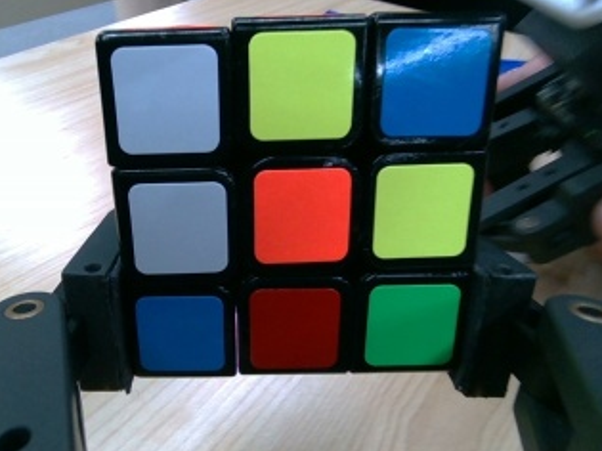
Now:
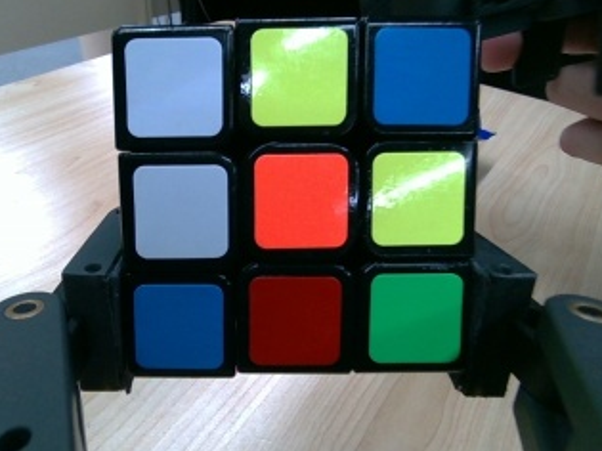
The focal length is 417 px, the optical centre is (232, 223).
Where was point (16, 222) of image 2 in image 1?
[65, 177]
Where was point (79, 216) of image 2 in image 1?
hidden
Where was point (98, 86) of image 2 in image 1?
hidden
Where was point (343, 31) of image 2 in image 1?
moved
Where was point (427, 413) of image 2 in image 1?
hidden
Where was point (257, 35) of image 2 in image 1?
moved
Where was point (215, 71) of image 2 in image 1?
moved
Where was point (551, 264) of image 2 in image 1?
out of view
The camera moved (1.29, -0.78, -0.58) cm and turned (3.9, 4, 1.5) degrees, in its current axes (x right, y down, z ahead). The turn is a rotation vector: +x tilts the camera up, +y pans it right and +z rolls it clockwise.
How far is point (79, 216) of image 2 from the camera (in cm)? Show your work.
Match in image 1: hidden, so can't triangulate
Estimated depth ≈ 27.6 cm
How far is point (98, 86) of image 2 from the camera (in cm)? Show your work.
Match in image 1: hidden, so can't triangulate
Estimated depth ≈ 44.2 cm
